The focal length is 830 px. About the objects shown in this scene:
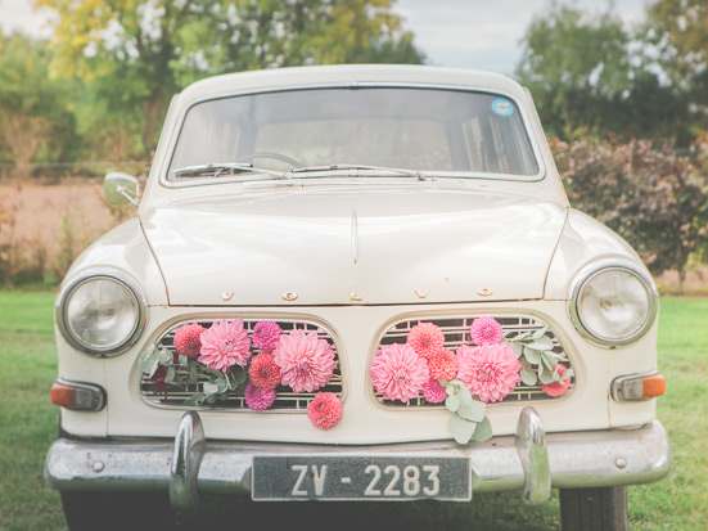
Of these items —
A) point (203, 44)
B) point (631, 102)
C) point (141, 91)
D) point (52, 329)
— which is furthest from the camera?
point (631, 102)

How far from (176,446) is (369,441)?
1.81ft

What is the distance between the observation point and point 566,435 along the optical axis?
8.13 ft

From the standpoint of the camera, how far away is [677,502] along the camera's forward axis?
11.7ft

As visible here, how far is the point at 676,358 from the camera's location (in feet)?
21.0

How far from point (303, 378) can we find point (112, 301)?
0.63 metres

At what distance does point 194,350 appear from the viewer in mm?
2450

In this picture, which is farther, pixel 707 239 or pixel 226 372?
pixel 707 239

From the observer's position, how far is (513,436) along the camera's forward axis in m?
2.46

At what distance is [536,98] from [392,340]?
115ft

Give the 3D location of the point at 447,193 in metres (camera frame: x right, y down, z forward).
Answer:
(0.36, -0.27, 3.16)

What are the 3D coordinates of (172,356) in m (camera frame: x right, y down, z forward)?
(-0.55, 0.27, 2.49)

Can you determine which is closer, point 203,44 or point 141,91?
point 203,44

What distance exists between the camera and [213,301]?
97.8 inches

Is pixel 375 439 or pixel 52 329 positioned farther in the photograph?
pixel 52 329

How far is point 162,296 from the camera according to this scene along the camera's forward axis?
2.50 m

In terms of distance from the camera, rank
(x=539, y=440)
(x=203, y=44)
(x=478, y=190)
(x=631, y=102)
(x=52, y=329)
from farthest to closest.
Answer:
(x=631, y=102)
(x=203, y=44)
(x=52, y=329)
(x=478, y=190)
(x=539, y=440)

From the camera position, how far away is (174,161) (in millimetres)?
3631

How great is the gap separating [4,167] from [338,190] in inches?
466

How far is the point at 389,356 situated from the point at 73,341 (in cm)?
96

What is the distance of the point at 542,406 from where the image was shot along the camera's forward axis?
250 cm

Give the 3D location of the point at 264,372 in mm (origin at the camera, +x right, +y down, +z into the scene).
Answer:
(-265, 314, 2442)

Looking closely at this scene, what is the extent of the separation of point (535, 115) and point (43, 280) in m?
8.72
